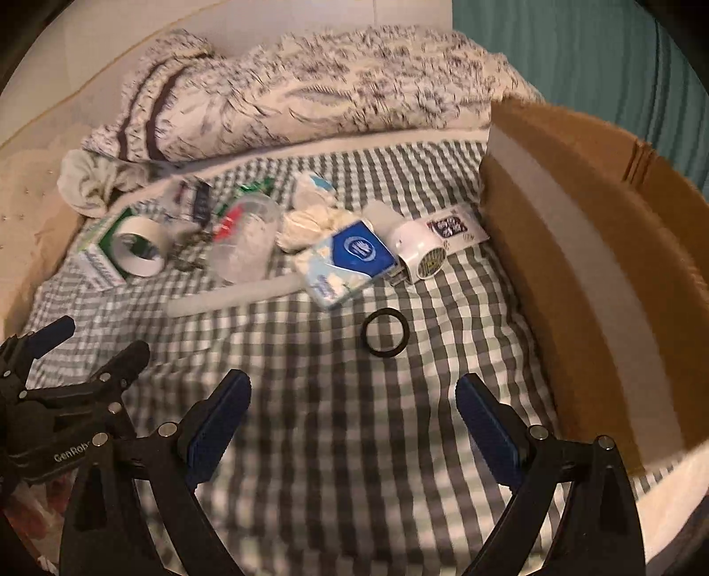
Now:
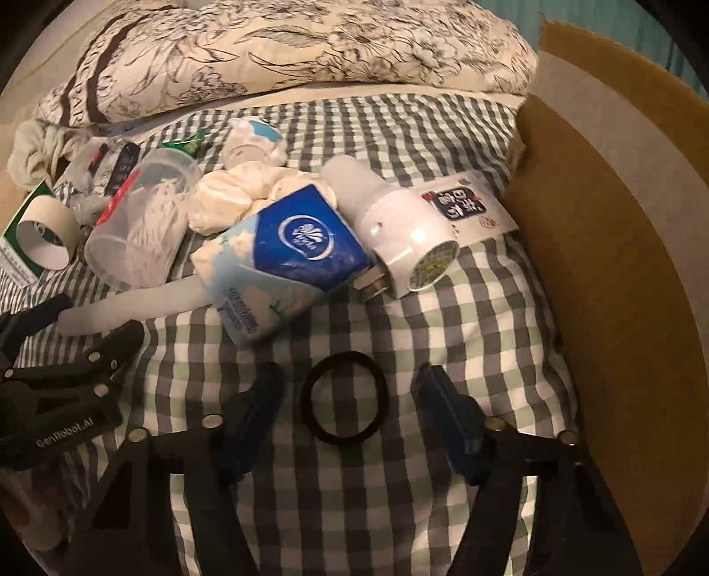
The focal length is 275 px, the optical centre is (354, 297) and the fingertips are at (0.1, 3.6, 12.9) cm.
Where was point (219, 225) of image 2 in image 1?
[304, 243]
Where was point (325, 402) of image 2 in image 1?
[374, 335]
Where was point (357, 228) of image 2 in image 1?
[387, 243]
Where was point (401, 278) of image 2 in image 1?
[413, 270]
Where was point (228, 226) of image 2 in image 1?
[310, 243]
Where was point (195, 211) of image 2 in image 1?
[286, 234]
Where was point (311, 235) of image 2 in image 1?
[363, 248]
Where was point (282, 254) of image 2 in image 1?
[348, 258]
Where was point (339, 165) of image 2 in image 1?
[372, 206]
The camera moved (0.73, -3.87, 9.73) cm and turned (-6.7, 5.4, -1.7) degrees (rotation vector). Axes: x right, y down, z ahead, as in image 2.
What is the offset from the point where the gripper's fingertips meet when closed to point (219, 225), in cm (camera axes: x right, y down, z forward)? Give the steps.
Match in image 1: (304, 243)
Lens distortion: too large to triangulate
Depth ≈ 14.1 cm
Right of the camera ≈ -7.8 cm
Down from the camera ≈ -4.1 cm
From the fingertips = (right, down, depth) - fingertips = (-7.8, -4.1, 14.1) - (0.1, 3.6, 12.9) = (-7.9, -7.7, 1.2) cm
Would the fingertips close on that exact spot? no
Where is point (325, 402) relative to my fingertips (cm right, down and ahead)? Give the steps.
Match in image 1: (374, 335)
Lens distortion: small
With the camera's turn undone = (374, 335) rotated by (6.7, -5.4, 1.7) degrees = (347, 303)
Parallax in y = 303 - 402 = -99 px
Pixels from centre = 303 - 297 = 6 px
Depth = (focal length · move down - pixels from centre · move ahead) / parallax = (275 · (-3.87) - 6 · 9.73) / (-99) = (-1064.25 - 58.38) / (-99) = -1122.63 / (-99) = 11.3 cm
Right of the camera ≈ -1.3 cm
Down from the camera ≈ 4.6 cm
From the fingertips = (right, down, depth) - fingertips = (-1.3, 4.6, 11.3) - (0.1, 3.6, 12.9) = (-1.4, 1.0, -1.6) cm
Would the fingertips close on that exact spot? yes
